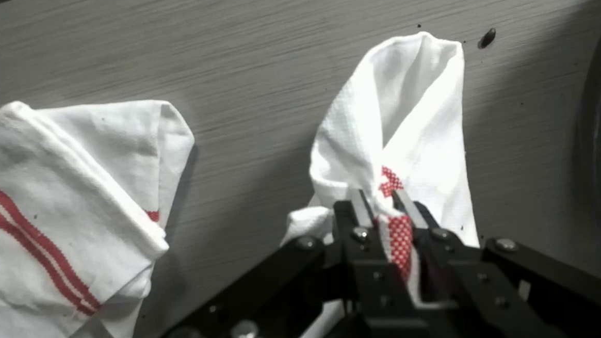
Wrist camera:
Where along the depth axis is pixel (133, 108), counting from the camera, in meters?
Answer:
0.251
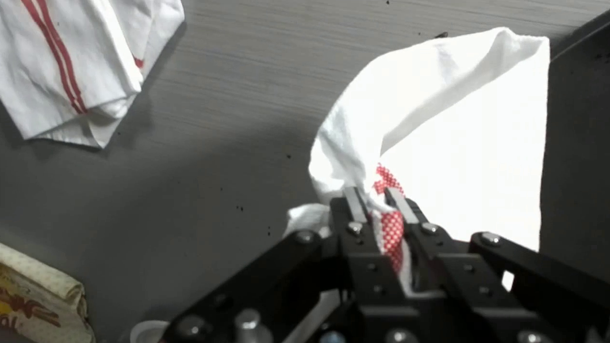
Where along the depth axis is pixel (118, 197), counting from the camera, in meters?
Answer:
0.444
